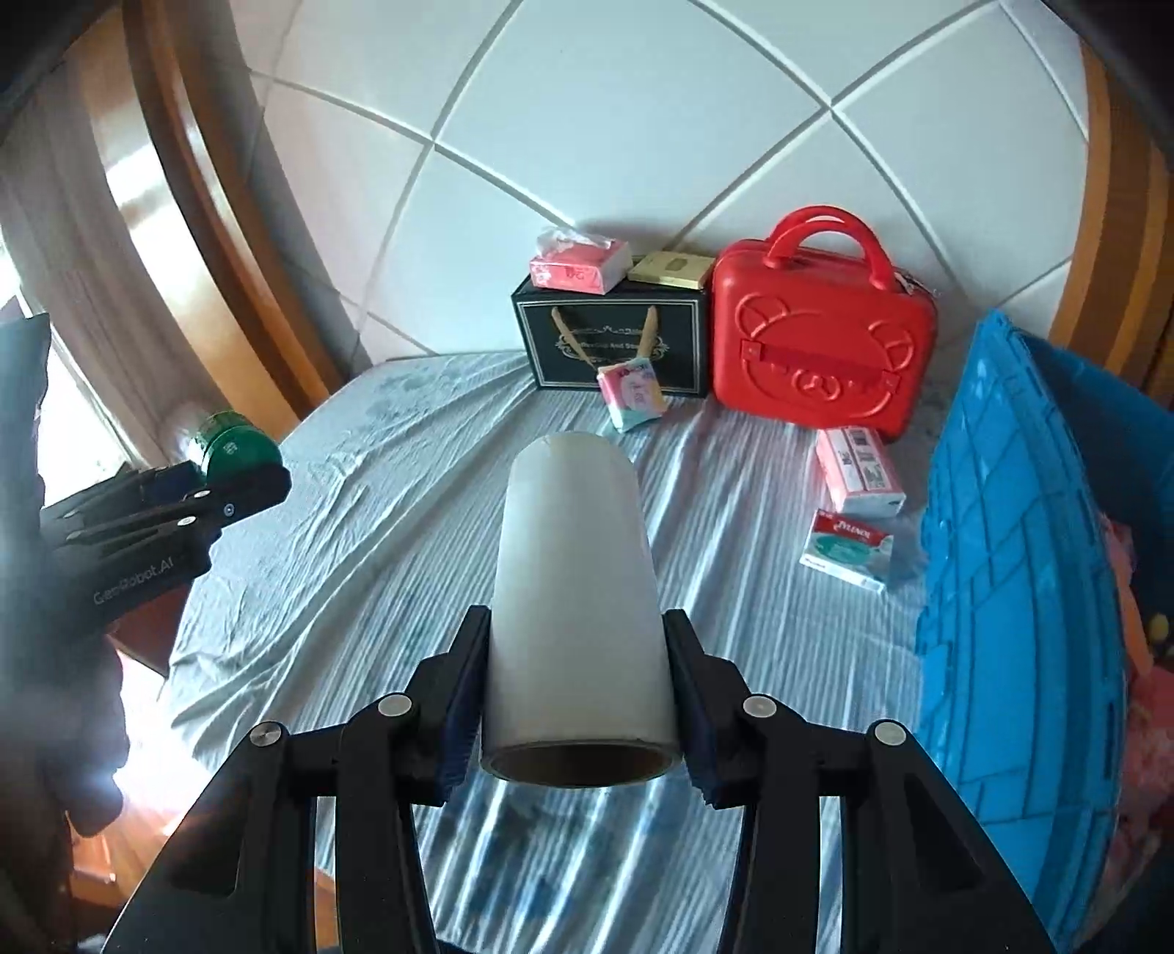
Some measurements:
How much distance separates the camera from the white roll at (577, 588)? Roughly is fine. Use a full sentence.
In camera coordinates, the white roll at (577, 588) has a depth of 4 in.
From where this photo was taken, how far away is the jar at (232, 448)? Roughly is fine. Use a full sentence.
From the lens, the jar at (232, 448) is about 6 in away.
